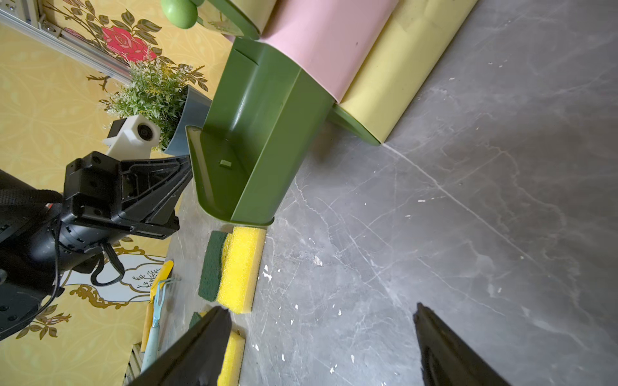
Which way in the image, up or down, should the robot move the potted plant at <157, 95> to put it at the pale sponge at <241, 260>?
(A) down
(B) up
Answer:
A
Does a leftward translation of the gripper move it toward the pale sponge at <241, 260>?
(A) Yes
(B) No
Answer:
A
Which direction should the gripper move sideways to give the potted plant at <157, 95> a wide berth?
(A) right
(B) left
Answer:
A
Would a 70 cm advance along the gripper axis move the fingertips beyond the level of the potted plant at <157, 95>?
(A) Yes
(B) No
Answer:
A
